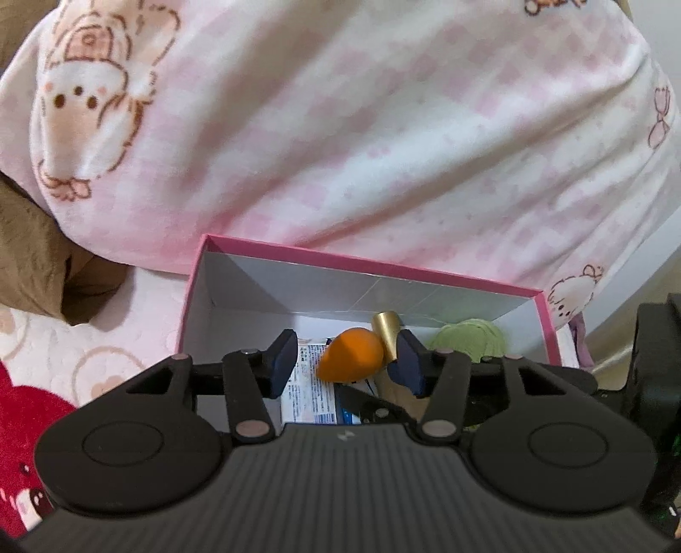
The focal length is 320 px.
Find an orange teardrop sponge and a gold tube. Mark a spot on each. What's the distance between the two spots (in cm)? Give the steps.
Orange teardrop sponge: pixel (353, 356), depth: about 22.3 cm
Gold tube: pixel (386, 323), depth: about 25.9 cm
Gap across the image: about 3.3 cm
Depth gap = 25.9 - 22.3 = 3.6 cm
Distance = sqrt(gap across the image^2 + depth gap^2) = sqrt(3.3^2 + 3.6^2) = 4.9 cm
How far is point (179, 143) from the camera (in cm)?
14.3
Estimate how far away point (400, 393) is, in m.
0.231
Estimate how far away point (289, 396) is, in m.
0.221
